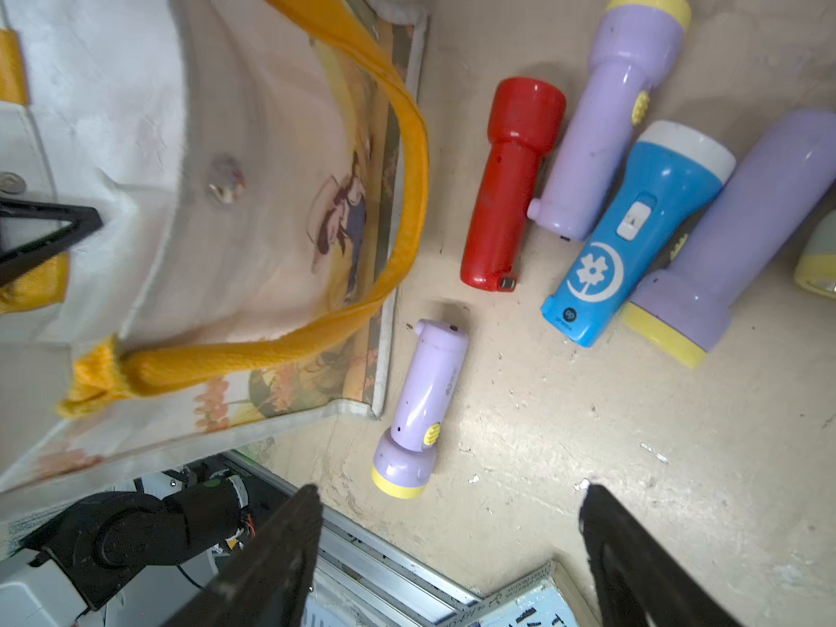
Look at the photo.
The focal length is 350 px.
Prompt: Suppose a caption reads 'the yellow handle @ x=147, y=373 appears on the right side of the red flashlight'. Is the caption in error?
Response: Yes.

Prompt: If the red flashlight were moved to the other side of the yellow handle, which way would it travel in the picture, right or left?
Response: Left.

Prompt: If a ripple spread out evenly in all directions from the camera, which object would it pass first, the yellow handle or the red flashlight?
Response: The yellow handle.

Prompt: Suppose the photo is turned upside down. Does the yellow handle end up nearer the top than the red flashlight?
Response: Yes.

Prompt: If the red flashlight and the yellow handle were towed in a line straight toward the camera, would the red flashlight be in front?
Response: No.

